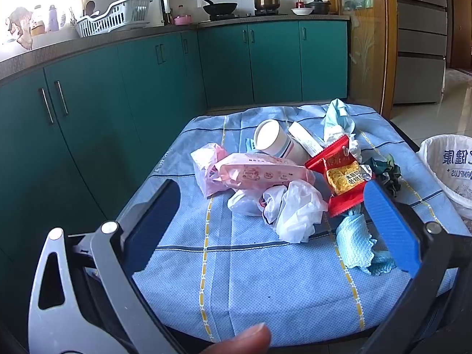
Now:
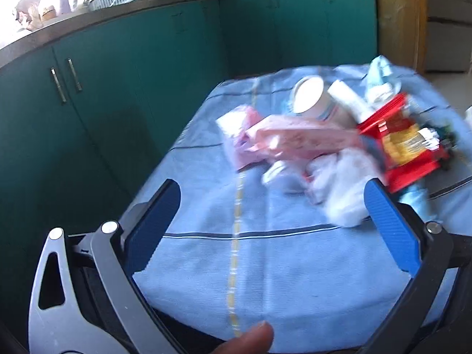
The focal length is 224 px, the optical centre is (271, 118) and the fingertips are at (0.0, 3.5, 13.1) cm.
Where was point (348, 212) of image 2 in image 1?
[294, 230]
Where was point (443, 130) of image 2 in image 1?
[386, 164]
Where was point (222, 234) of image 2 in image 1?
[194, 248]
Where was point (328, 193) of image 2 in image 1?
[278, 215]
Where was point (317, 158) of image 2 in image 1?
[270, 188]
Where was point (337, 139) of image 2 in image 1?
[287, 173]
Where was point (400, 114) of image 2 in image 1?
[343, 152]
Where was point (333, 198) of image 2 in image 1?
[282, 219]
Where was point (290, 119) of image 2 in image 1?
[250, 156]
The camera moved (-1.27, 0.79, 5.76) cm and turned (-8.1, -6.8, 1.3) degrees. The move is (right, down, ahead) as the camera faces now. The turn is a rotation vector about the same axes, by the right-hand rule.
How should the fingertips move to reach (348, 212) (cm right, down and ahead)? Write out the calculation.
Match in image 1: (294, 230)
Lens distortion: too large to triangulate
Estimated depth ≈ 17.2 cm
Right of the camera ≈ 6.6 cm
Down from the camera ≈ 8.1 cm
From the fingertips = (right, down, depth) − fingertips = (6.6, 8.1, 17.2) − (0.0, 3.5, 13.1) = (6.6, 4.6, 4.1) cm
Would the fingertips close on that exact spot? no
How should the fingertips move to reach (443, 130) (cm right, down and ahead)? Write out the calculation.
Match in image 1: (386, 164)
Lens distortion: too large to triangulate
Estimated depth ≈ 21.0 cm
Right of the camera ≈ 20.7 cm
Down from the camera ≈ 1.5 cm
From the fingertips = (right, down, depth) − fingertips = (20.7, 1.5, 21.0) − (0.0, 3.5, 13.1) = (20.7, -2.0, 7.9) cm
Would the fingertips close on that exact spot? no
